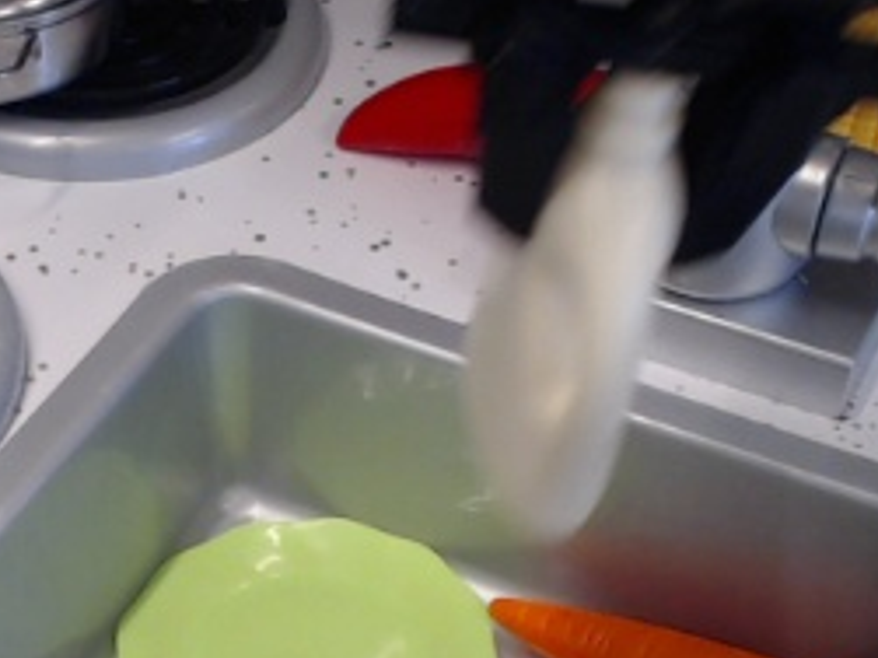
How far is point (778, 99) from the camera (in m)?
0.382
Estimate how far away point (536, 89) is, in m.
0.380
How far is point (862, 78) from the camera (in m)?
0.390
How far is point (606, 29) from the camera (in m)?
0.381
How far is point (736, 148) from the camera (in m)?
0.397
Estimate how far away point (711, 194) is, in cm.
40.8
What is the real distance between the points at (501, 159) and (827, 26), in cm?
6.2
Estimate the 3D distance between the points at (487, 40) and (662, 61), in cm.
3.3
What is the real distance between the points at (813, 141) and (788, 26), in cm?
2.1
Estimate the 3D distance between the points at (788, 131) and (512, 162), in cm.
5.0
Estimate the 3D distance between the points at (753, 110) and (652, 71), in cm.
2.0
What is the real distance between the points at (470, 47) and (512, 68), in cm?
1.1
